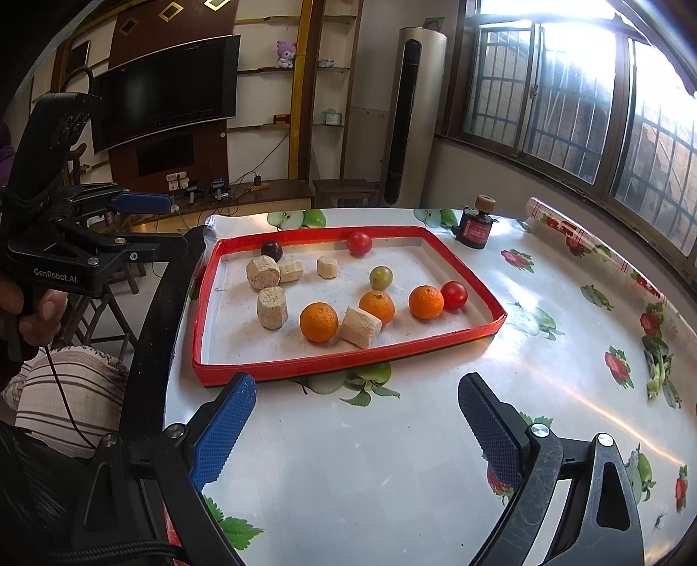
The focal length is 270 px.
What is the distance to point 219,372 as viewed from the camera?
0.17m

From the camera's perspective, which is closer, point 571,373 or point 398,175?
point 571,373

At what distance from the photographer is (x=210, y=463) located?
65 mm

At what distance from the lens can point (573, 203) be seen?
3.192 ft

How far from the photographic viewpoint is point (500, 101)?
138.8 centimetres

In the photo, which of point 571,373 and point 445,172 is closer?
point 571,373

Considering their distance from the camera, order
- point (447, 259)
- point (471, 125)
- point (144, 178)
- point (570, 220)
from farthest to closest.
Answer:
1. point (471, 125)
2. point (144, 178)
3. point (570, 220)
4. point (447, 259)

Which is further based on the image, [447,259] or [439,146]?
[439,146]

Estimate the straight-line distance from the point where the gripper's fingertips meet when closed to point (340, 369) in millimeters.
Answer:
94

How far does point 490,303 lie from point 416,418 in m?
0.16

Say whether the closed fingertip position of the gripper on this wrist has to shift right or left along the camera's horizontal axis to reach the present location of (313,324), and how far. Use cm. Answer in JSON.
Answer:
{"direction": "left", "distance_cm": 3.7}

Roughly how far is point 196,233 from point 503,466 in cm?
46.2

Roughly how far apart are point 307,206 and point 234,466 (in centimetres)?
183.3

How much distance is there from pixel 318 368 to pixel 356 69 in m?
2.22

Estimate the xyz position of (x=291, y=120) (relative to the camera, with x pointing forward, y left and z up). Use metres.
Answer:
(1.656, 0.482, 1.352)

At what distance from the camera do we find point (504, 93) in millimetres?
1321

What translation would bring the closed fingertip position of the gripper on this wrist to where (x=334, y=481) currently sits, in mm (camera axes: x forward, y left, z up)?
(19, 15, -84)

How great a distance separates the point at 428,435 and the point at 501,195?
171.1 centimetres

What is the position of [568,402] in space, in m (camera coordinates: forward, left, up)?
(0.200, -0.223, -0.107)

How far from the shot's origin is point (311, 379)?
211mm

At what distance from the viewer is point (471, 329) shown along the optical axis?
23.1cm

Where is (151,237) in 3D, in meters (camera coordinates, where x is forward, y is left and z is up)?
(0.126, 0.125, 0.039)

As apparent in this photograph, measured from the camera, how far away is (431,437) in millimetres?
179

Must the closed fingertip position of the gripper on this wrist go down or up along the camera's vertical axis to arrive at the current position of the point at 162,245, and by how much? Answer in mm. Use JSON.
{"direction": "up", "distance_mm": 71}

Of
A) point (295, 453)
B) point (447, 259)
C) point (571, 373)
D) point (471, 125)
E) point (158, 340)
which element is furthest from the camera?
point (471, 125)

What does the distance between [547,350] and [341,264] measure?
0.923 feet

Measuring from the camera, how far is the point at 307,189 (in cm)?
184.8
